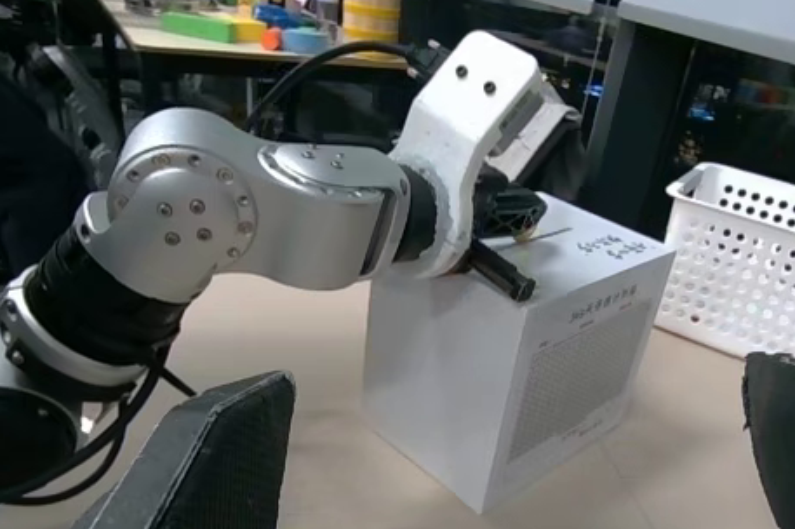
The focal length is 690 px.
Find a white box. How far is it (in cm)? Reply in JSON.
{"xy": [487, 388], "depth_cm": 36.4}
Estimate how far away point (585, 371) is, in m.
0.408
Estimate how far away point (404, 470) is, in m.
0.430
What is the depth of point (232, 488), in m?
0.077
